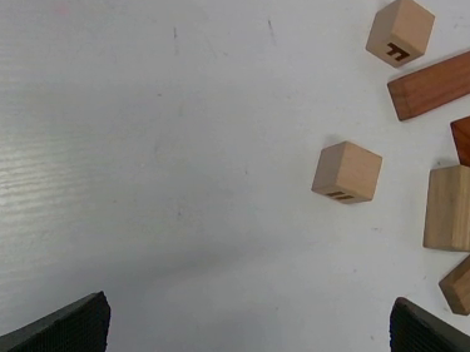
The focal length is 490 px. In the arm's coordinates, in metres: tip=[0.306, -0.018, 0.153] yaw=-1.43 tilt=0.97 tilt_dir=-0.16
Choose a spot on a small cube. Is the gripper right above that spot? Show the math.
Small cube: at (346, 178)
Spot straight below the gripper: (154, 282)
Offset right in the picture ≈ 0.111 m
Offset up in the picture ≈ 0.065 m
Picture right, in the arm's axes = (cos(yaw), sin(yaw)) = (cos(-1.43), sin(-1.43)) = (0.140, -0.990)
Picture up, in the arm's axes = (-sin(yaw), cos(yaw)) = (0.990, 0.140)
Move = offset right × picture right + offset up × picture up = 0.111 × (0.140, -0.990) + 0.065 × (0.990, 0.140) = (0.080, -0.101) m
Goal = tip + move = (0.306, -0.018) + (0.080, -0.101) = (0.386, -0.119) m
Distance to move = √(0.080² + (-0.101)²) = 0.129 m
Lined up (within 0.02 m)? 0.129 ≥ 0.02, so no
